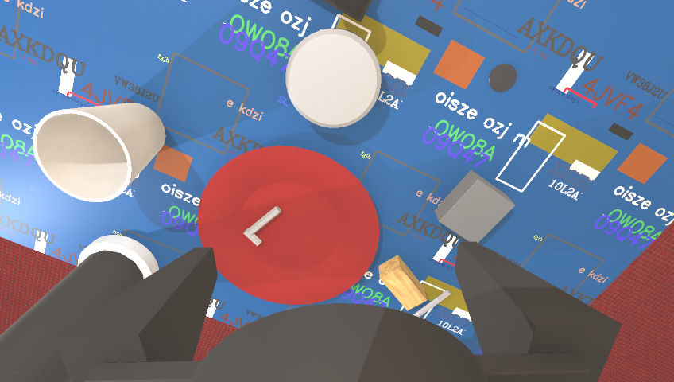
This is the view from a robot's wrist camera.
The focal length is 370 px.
* **the coin sideways correction:** Right by 159 millimeters
* **gripper tip distance to the plate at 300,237:** 285 millimeters
* **the cup left or right of hand:** Left
* **end effector tip to the surface at 215,190 distance:** 284 millimeters
* **the block at pixel 402,282 or the hex key at pixel 432,303 nearest fingertips:** The block
